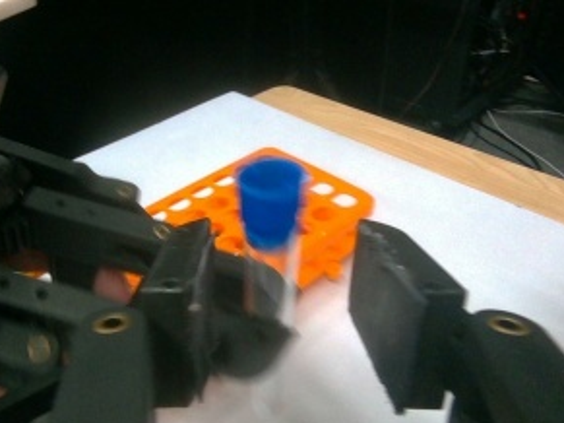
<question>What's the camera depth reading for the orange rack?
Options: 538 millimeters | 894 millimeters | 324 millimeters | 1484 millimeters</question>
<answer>324 millimeters</answer>
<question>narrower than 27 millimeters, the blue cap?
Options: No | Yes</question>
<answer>Yes</answer>
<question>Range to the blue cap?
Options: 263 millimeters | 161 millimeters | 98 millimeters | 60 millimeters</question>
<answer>98 millimeters</answer>
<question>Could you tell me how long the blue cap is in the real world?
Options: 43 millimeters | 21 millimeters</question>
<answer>21 millimeters</answer>
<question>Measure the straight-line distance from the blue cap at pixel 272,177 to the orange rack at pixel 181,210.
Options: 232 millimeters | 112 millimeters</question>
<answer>232 millimeters</answer>
